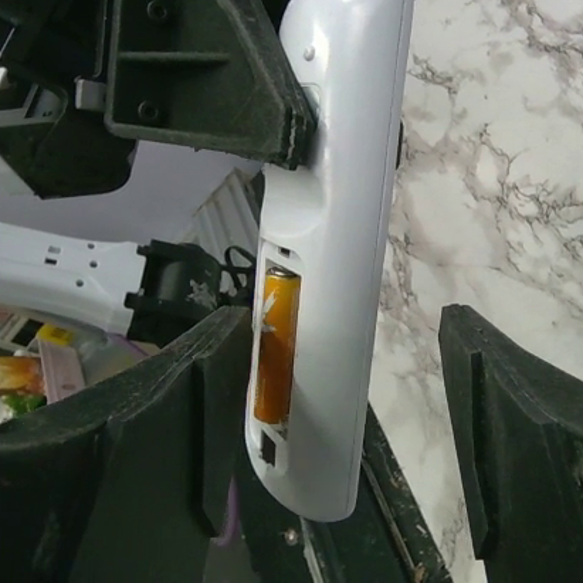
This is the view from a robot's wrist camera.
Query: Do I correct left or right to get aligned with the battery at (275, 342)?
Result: left
